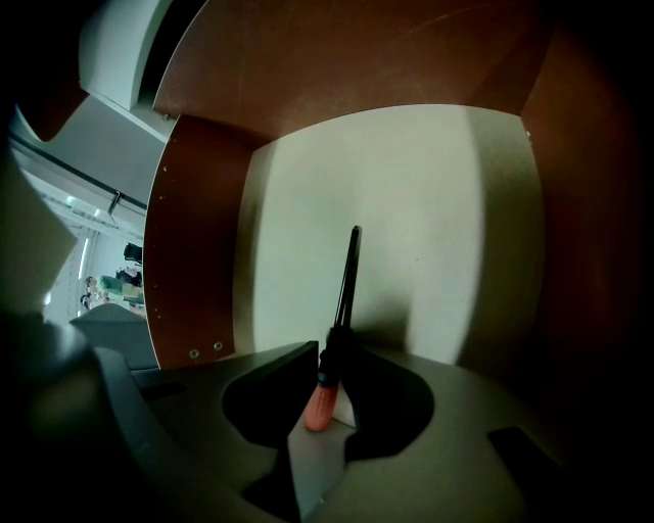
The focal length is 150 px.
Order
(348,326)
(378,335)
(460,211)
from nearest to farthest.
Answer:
(460,211), (378,335), (348,326)

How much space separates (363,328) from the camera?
0.322ft

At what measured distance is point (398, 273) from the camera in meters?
0.080

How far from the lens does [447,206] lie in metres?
0.066

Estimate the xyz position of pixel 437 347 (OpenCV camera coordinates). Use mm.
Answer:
(60, 46, 69)

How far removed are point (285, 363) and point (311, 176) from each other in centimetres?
12.1

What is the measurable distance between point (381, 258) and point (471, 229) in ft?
0.167

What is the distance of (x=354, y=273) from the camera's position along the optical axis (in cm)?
10.2

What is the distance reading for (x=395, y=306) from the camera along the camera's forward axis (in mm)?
80

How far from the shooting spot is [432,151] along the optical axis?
2.62 inches

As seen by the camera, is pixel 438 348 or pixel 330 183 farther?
pixel 330 183

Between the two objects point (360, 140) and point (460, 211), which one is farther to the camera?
point (360, 140)

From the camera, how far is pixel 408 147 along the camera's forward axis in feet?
0.238

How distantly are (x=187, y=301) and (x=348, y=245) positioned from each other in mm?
150

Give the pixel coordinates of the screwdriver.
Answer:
(346, 285)

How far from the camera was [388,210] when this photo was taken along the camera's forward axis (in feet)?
0.265

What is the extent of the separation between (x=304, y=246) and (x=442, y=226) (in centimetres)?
8.7

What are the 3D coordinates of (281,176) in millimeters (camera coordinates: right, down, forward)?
(-41, -77, 118)
